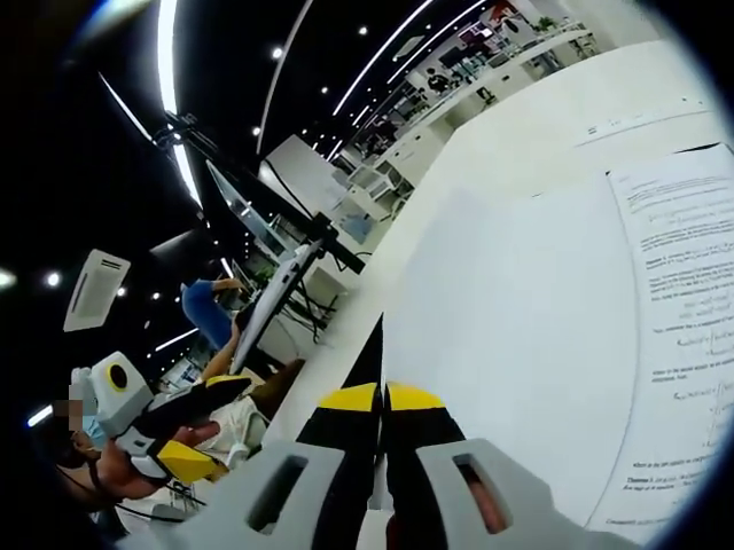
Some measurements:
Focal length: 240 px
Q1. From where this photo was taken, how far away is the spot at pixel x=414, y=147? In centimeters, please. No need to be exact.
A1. 224 centimeters

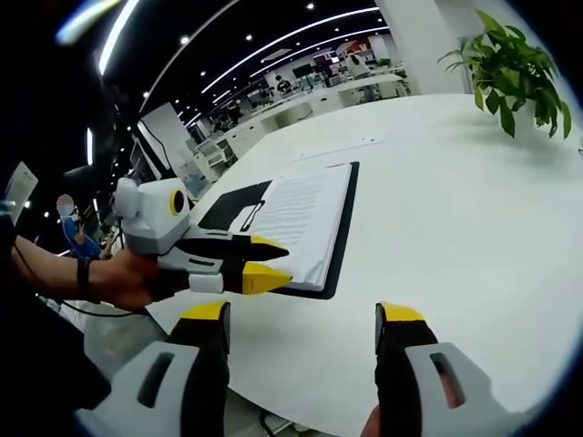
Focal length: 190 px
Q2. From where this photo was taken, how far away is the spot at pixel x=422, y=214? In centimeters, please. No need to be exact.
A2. 24 centimeters

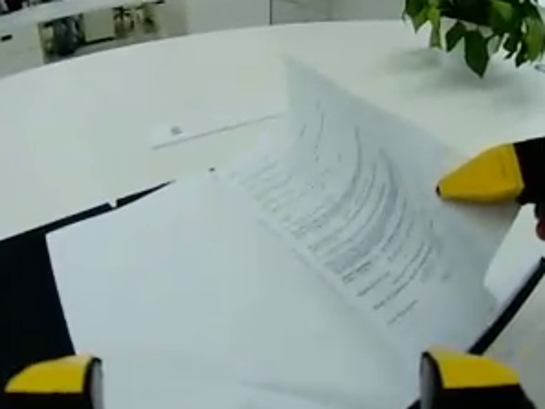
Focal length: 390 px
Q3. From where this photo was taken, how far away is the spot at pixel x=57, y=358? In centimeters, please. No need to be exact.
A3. 23 centimeters

